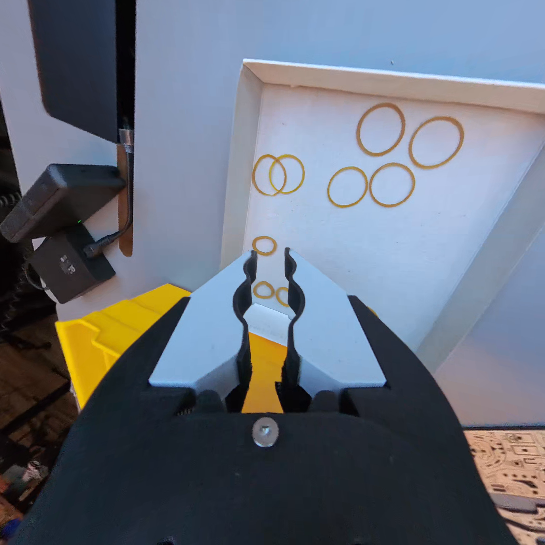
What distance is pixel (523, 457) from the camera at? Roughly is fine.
Around 19 cm
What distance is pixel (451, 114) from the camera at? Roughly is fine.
Around 13 cm
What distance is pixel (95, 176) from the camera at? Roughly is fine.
Around 20 cm
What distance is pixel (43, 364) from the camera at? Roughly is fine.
Around 240 cm
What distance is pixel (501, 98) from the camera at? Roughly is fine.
Around 11 cm
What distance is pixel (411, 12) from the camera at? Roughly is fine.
Around 12 cm
